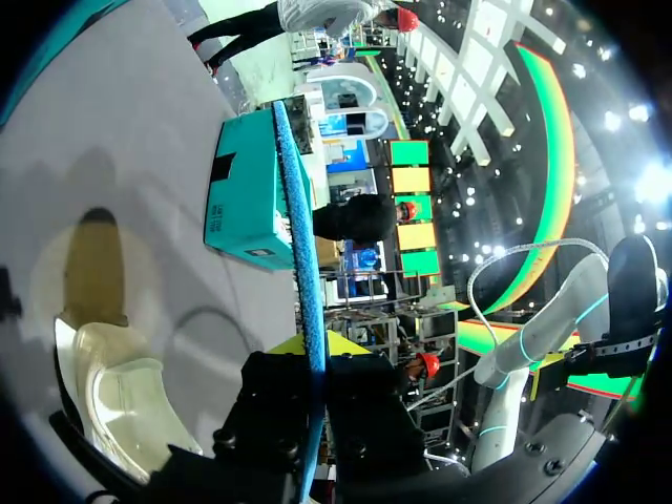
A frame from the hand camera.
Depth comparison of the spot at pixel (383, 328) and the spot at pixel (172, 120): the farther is the spot at pixel (383, 328).
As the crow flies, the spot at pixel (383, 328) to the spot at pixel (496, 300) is 414cm.
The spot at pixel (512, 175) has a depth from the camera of 372cm.
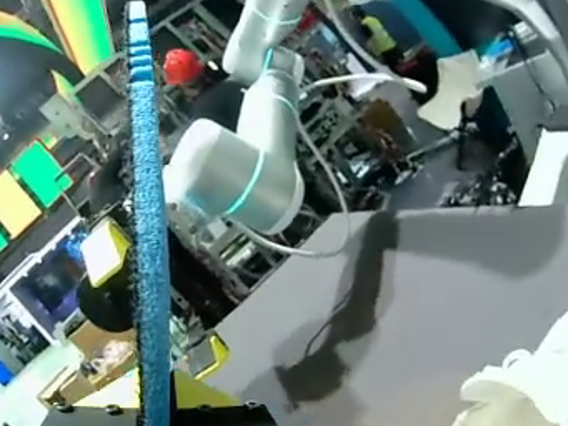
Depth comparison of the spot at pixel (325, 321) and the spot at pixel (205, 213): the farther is the spot at pixel (325, 321).
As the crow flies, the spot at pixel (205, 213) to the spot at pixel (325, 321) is 33cm.
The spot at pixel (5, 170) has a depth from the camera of 553cm.
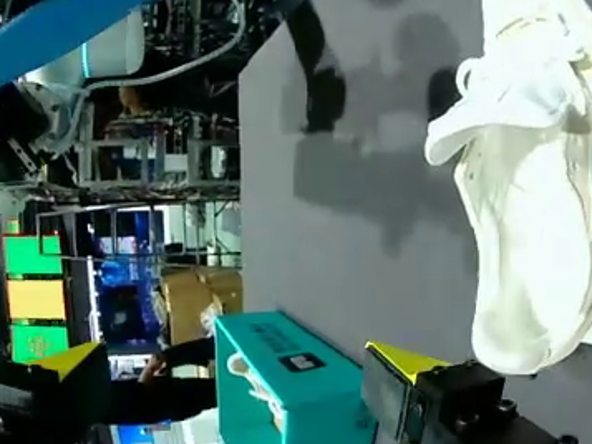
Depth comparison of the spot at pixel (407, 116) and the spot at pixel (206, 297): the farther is the spot at pixel (206, 297).
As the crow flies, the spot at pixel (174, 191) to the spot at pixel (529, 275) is 259cm.
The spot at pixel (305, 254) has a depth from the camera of 62cm.
